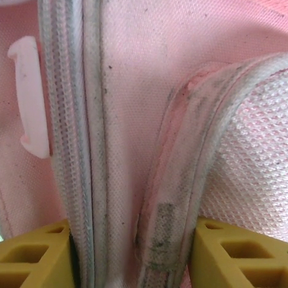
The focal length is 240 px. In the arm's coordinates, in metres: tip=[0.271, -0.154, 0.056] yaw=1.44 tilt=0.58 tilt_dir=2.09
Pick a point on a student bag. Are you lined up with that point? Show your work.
Student bag: pixel (133, 85)
Where the gripper would land: (132, 226)
Offset right in the picture ≈ -0.001 m
Offset up in the picture ≈ 0.054 m
Picture right, in the arm's axes = (cos(yaw), sin(yaw)) = (cos(1.44), sin(1.44)) = (0.130, 0.991)
Picture up, in the arm's axes = (-sin(yaw), cos(yaw)) = (-0.991, 0.130)
Move = offset right · picture right + offset up · picture up = -0.001 · (0.130, 0.991) + 0.054 · (-0.991, 0.130) = (-0.054, 0.006) m
Target = tip + move = (0.271, -0.154) + (-0.054, 0.006) = (0.217, -0.148) m
Length of the move = √((-0.054)² + 0.006²) = 0.054 m
Lined up (within 0.02 m)? 0.054 ≥ 0.02, so no
